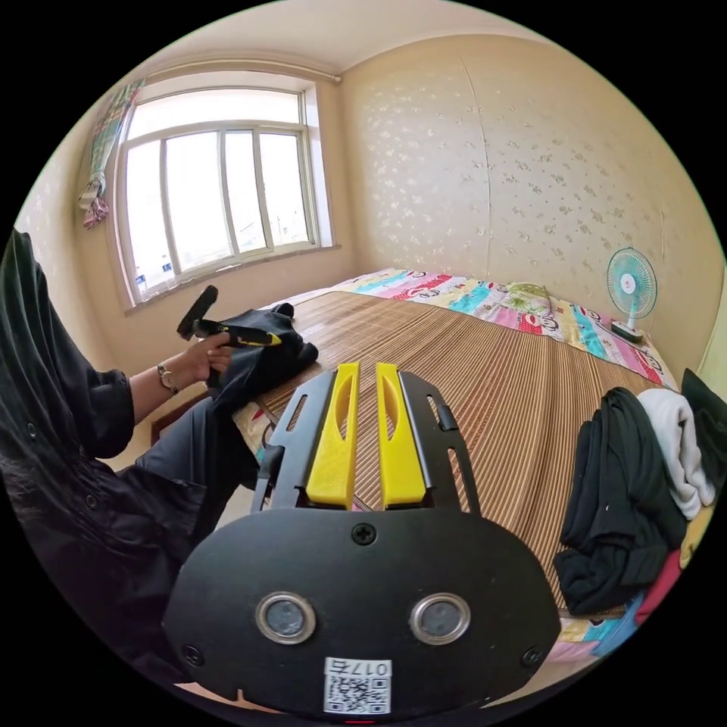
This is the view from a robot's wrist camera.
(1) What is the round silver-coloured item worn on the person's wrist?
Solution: It is a wristwatch.
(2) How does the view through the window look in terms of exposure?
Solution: Overexposed, mostly washed-out white
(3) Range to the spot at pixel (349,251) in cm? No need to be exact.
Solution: Approximately 220 cm
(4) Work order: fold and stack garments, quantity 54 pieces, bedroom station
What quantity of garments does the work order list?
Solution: The work order lists 54 pieces.
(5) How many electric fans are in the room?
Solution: One
